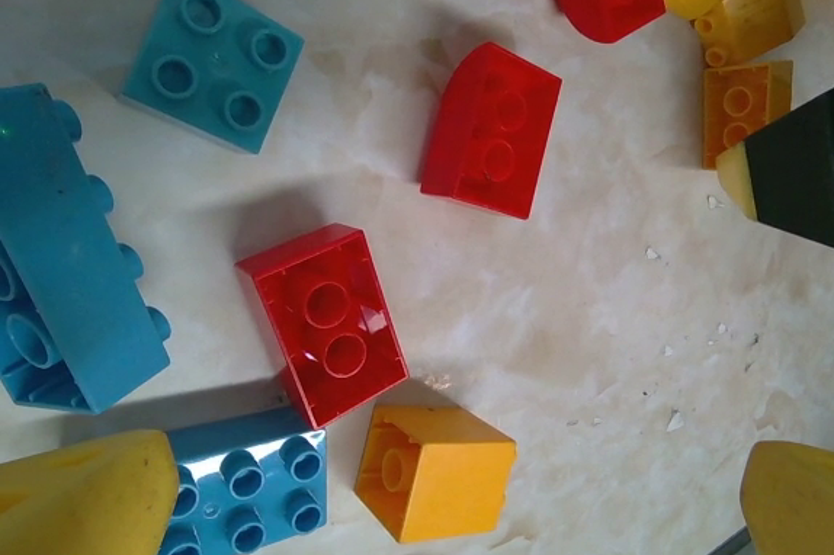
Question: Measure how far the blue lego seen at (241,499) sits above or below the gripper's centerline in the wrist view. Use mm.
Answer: 48 down

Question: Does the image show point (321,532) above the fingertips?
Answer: no

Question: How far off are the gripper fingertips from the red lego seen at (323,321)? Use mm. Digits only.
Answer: 73

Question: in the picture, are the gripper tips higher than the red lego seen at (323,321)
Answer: no

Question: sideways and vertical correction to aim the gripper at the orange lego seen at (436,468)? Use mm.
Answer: 7 left, 61 down

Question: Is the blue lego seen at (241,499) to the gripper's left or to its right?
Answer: left

